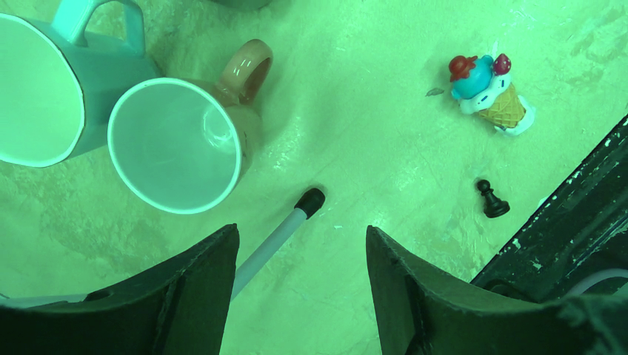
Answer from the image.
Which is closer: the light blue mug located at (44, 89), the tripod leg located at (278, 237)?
light blue mug
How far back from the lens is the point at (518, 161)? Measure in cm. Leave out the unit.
27.2
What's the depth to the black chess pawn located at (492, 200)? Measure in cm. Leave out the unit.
27.1
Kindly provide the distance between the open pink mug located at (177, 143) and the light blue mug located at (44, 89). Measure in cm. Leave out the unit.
8.2
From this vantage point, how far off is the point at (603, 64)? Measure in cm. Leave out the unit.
24.4
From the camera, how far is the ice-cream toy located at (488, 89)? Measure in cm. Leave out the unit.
22.2
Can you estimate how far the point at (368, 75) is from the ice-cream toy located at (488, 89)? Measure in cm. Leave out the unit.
9.0
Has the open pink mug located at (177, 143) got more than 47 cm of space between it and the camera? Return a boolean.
false
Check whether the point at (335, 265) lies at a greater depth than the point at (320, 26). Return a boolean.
true
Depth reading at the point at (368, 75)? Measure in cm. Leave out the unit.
26.0
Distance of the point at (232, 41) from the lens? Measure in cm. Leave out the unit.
26.0
